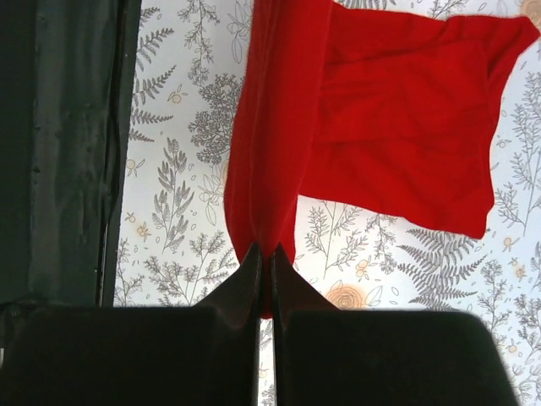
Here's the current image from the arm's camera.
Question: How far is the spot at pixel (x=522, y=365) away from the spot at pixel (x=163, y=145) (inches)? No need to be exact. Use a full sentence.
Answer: Taking depth into account, the spot at pixel (x=522, y=365) and the spot at pixel (x=163, y=145) are 19 inches apart.

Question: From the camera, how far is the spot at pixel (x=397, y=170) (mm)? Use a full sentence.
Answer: Looking through the camera, the spot at pixel (x=397, y=170) is about 315 millimeters away.

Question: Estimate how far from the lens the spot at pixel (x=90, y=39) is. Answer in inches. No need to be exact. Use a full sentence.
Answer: The camera sees the spot at pixel (x=90, y=39) at a depth of 11 inches.

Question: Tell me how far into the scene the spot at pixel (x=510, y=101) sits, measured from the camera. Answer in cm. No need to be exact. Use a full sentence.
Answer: Along the camera's viewing axis, the spot at pixel (x=510, y=101) is 32 centimeters out.

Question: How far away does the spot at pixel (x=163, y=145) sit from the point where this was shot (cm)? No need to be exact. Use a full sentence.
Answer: In this image, the depth of the spot at pixel (x=163, y=145) is roughly 30 centimeters.

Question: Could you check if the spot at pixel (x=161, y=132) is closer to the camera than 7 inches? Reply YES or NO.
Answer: NO

